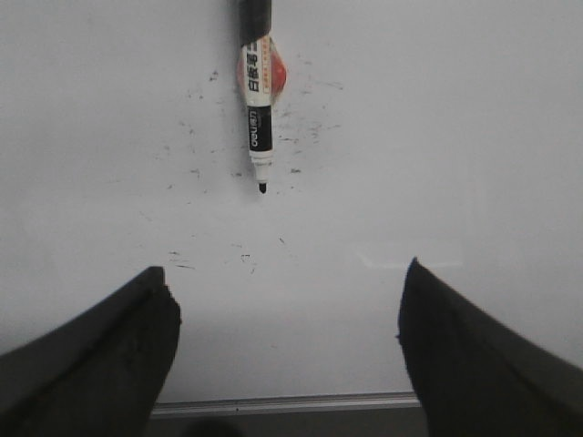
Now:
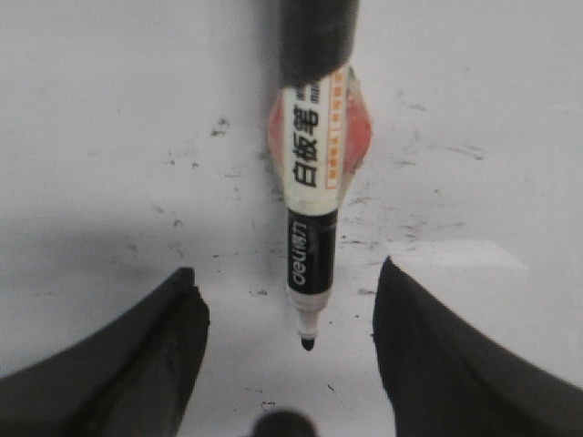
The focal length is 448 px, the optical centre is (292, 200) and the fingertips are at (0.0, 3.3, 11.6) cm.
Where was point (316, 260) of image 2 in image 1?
[262, 131]
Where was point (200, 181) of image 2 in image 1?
[204, 106]
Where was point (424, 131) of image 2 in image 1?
[313, 75]
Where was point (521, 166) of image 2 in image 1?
[362, 91]
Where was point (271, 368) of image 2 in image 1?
[245, 228]
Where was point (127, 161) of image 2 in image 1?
[166, 96]
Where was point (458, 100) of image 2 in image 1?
[327, 58]
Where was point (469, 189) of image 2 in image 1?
[339, 106]
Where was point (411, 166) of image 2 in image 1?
[309, 94]
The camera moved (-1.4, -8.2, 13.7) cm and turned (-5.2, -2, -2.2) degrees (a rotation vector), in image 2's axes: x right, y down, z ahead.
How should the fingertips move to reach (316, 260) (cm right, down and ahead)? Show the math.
Same point in image 1: (262, 131)
Lens distortion: small
Without the rotation = (262, 131) rotated by (5.2, 2, 2.2) degrees = (281, 88)
Shift in y = 88 - 260 = -172 px
Pixels from centre = 88 - 200 = -112 px
Depth = (focal length * move down - pixels from centre * move ahead) / shift = (448 * (-8.2) - (-112) * 13.7) / (-172) = (-3673.6 - (-1534.4)) / (-172) = -2139.2 / (-172) = 12.4 cm
Right of the camera = (x - centre x) * depth / focal length = (316 - 292) * 12.4 / 448 = 0.7 cm
Down from the camera = (y - centre y) * depth / focal length = (260 - 200) * 12.4 / 448 = 1.7 cm
From the fingertips = (right, down, depth) - fingertips = (0.7, 1.7, 12.4) - (0.0, 3.3, 11.6) = (0.7, -1.6, 0.8) cm
Between the fingers? maybe
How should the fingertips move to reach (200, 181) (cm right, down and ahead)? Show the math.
Same point in image 1: (204, 106)
Lens distortion: small
Without the rotation = (204, 106) rotated by (5.2, 2, 2.2) degrees = (223, 60)
Shift in y = 60 - 181 = -121 px
Pixels from centre = 60 - 200 = -140 px
Depth = (focal length * move down - pixels from centre * move ahead) / shift = (448 * (-8.2) - (-140) * 13.7) / (-121) = (-3673.6 - (-1918)) / (-121) = -1755.6 / (-121) = 14.5 cm
Right of the camera = (x - centre x) * depth / focal length = (200 - 292) * 14.5 / 448 = -3.0 cm
Down from the camera = (y - centre y) * depth / focal length = (181 - 200) * 14.5 / 448 = -0.6 cm
From the fingertips = (right, down, depth) - fingertips = (-3.0, -0.6, 14.5) - (0.0, 3.3, 11.6) = (-3.0, -3.9, 2.9) cm
Between the fingers? no
